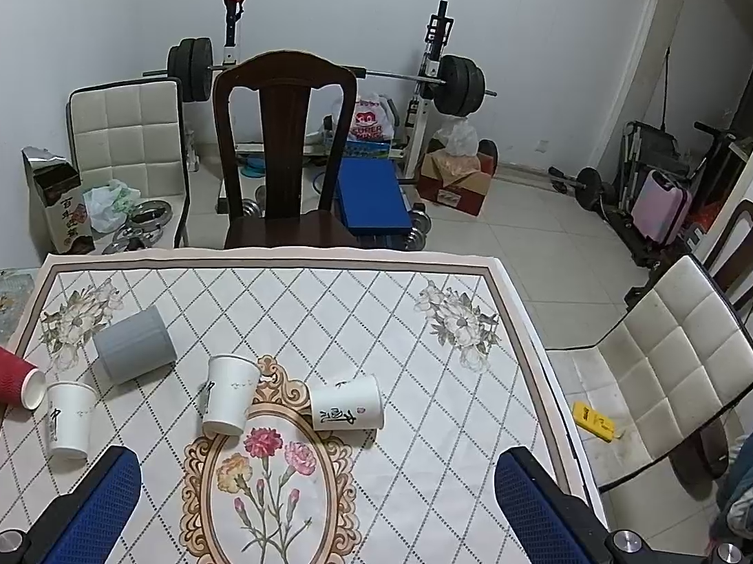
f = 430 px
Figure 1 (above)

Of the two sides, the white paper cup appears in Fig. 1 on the left.
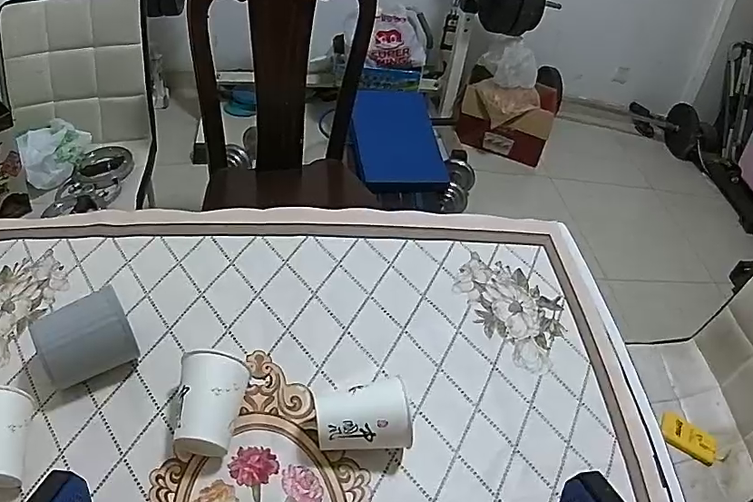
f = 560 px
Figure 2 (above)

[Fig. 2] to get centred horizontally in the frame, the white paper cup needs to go right.
